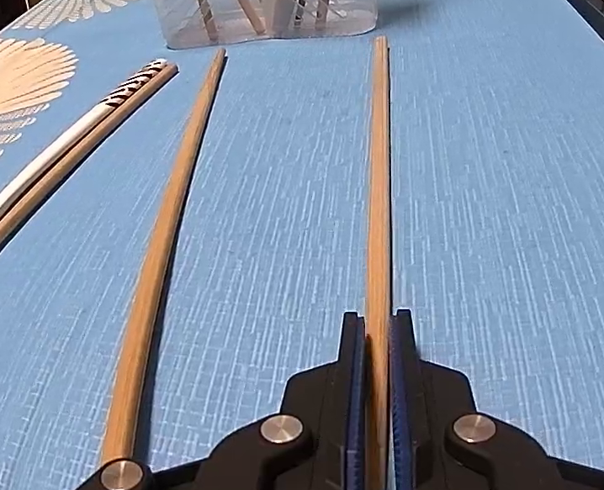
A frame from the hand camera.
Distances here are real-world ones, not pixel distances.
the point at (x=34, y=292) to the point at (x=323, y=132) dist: 5.2 in
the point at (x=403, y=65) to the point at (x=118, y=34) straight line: 9.3 in
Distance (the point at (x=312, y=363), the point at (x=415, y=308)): 1.3 in
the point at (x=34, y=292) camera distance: 6.5 in
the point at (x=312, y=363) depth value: 5.2 in
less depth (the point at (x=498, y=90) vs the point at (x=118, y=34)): the point at (x=498, y=90)
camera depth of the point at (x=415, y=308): 5.5 in
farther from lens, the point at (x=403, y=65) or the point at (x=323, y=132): the point at (x=403, y=65)
